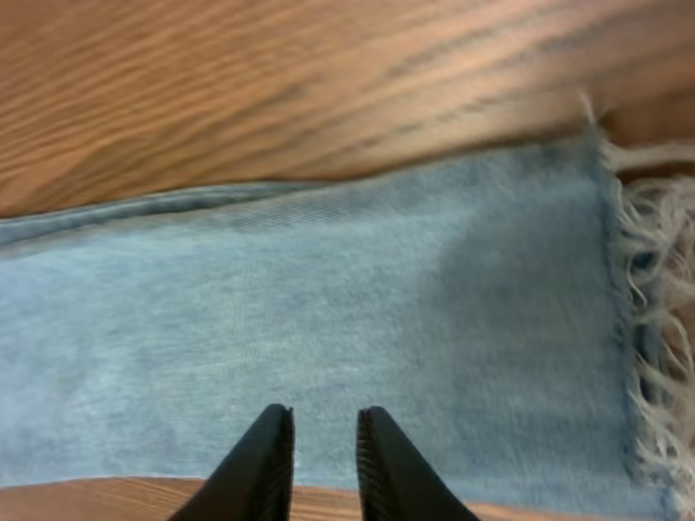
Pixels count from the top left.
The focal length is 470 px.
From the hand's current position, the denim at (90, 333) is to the left.
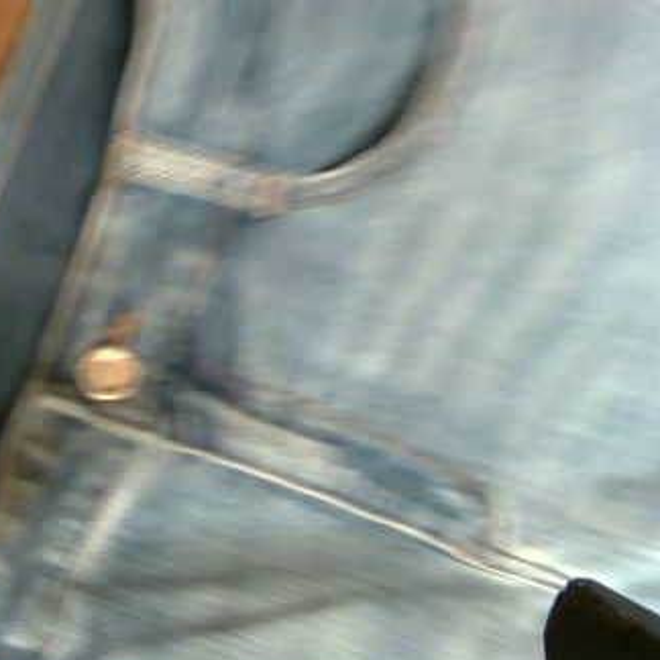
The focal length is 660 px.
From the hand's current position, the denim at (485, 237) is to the right.
